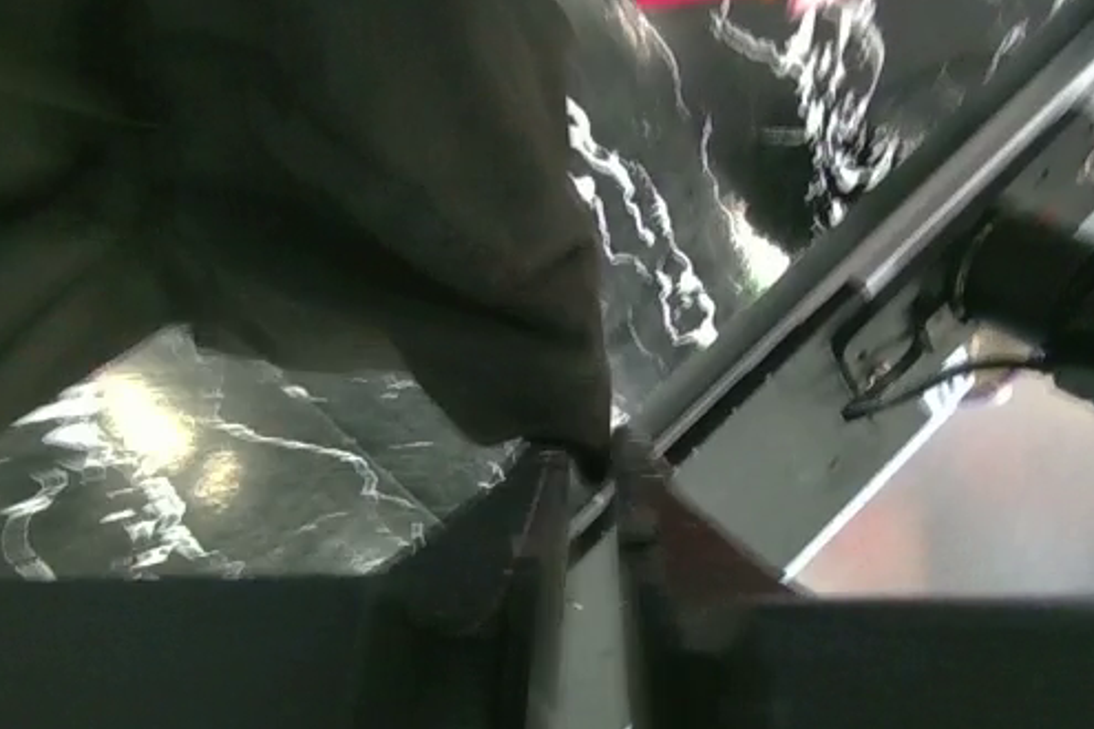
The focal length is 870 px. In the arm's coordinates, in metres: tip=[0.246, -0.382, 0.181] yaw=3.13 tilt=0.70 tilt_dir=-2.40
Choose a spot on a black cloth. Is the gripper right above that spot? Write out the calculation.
Black cloth: at (244, 109)
Going straight down, the gripper lands at: (332, 199)
Error right in the picture: about -0.033 m
Error up in the picture: about 0.042 m
Picture right, in the arm's axes = (cos(yaw), sin(yaw)) = (cos(3.13), sin(3.13)) = (-1.000, 0.012)
Picture up, in the arm's axes = (-sin(yaw), cos(yaw)) = (-0.012, -1.000)
Move = error right * picture right + error up * picture up = -0.033 * (-1.000, 0.012) + 0.042 * (-0.012, -1.000) = (0.032, -0.042) m
Target = tip + move = (0.246, -0.382) + (0.032, -0.042) = (0.278, -0.424) m
Distance to move = sqrt(0.032^2 + (-0.042)^2) = 0.053 m
Lined up (within 0.02 m)? 0.053 >= 0.02, so no
